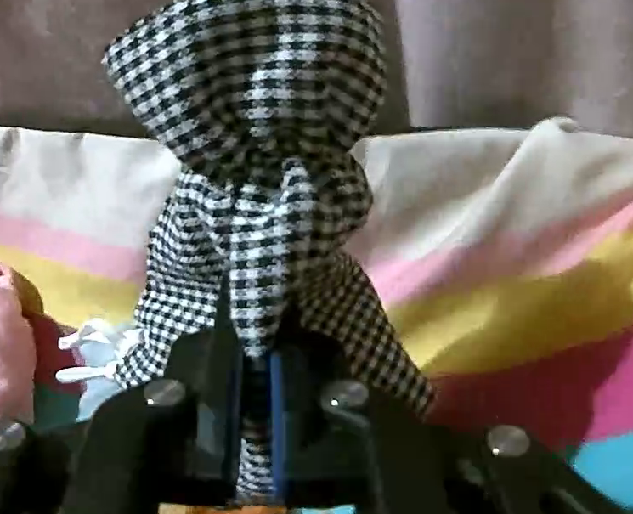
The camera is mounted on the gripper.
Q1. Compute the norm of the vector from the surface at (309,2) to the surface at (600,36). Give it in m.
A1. 0.140

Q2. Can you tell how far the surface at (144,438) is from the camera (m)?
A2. 0.072

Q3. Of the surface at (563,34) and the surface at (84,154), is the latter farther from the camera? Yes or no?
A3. Yes.

